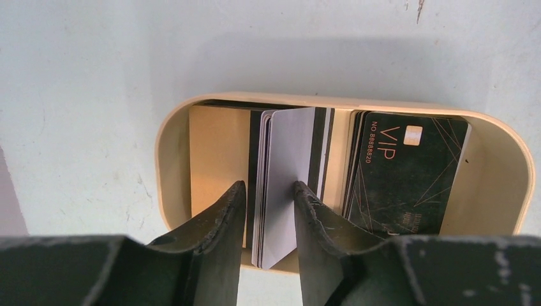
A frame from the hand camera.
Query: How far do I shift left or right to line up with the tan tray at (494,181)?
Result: Right 13 centimeters.
